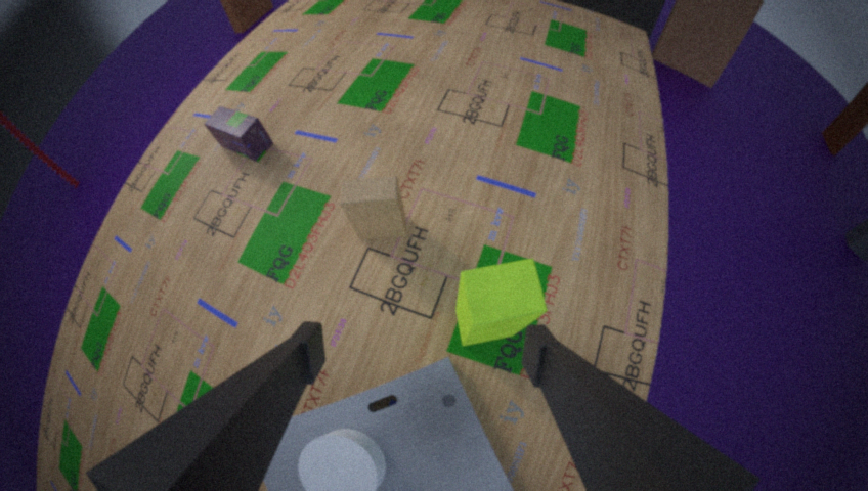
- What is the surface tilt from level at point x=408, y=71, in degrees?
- 0°
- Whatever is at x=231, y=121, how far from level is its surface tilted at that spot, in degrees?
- 0°
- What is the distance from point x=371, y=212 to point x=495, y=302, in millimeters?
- 123 millimetres
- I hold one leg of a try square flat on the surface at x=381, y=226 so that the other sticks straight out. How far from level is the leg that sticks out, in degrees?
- 0°
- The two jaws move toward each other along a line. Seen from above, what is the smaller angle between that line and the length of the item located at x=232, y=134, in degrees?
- 26°
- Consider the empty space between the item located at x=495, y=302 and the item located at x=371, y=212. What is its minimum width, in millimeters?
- 76 millimetres
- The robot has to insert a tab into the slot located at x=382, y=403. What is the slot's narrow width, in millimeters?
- 8 millimetres
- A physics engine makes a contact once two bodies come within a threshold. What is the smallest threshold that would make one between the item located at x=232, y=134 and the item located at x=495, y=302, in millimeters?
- 264 millimetres
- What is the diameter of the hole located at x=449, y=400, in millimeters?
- 9 millimetres
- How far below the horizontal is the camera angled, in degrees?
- 67°
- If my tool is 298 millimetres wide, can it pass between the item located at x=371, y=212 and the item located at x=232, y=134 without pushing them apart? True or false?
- False
